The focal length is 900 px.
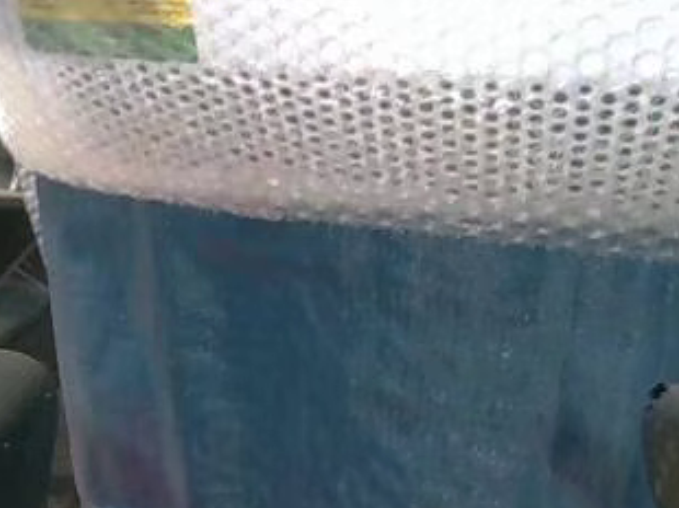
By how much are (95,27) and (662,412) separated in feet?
0.914

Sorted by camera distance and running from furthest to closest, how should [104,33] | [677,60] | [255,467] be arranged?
[255,467]
[104,33]
[677,60]

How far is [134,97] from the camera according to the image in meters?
0.337

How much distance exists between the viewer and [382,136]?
0.312m

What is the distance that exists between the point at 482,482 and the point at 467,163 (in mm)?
136

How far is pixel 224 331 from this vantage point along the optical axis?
37.8cm

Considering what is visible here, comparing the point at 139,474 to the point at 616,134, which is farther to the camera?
the point at 139,474

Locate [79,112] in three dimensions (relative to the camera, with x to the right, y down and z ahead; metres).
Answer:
(-0.104, -0.056, 0.350)

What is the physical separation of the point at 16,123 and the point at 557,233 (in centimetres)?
22.3

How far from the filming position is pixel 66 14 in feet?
1.071

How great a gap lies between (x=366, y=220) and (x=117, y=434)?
0.596 feet

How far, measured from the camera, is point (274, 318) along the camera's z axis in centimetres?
36.9

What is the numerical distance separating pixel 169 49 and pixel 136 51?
1.4 cm

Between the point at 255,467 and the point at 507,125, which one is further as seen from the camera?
the point at 255,467

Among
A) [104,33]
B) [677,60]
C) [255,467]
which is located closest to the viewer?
[677,60]

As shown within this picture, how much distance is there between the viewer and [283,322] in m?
0.368

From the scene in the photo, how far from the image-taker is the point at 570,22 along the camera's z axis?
26.9 cm

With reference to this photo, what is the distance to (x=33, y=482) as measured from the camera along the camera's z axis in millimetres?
89

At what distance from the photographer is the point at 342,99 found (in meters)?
0.308

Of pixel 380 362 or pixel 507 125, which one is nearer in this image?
pixel 507 125

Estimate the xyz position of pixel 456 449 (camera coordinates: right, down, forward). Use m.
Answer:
(0.047, 0.081, 0.362)

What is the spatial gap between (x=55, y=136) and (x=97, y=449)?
169 mm

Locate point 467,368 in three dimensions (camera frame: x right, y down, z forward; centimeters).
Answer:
(4.9, 4.6, 34.9)
